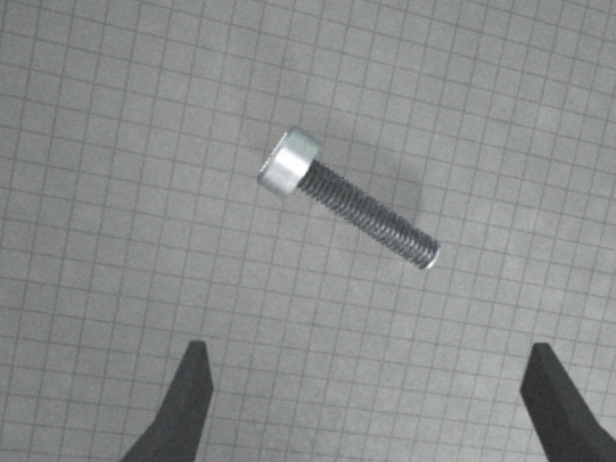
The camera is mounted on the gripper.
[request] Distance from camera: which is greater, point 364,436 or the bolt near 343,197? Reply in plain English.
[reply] The farther one is point 364,436.
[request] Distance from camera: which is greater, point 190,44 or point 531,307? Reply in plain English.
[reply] The farther one is point 531,307.
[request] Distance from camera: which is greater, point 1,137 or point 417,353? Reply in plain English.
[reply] The farther one is point 417,353.
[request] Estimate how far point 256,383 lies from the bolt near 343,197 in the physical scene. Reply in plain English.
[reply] They're about 10.0 centimetres apart.
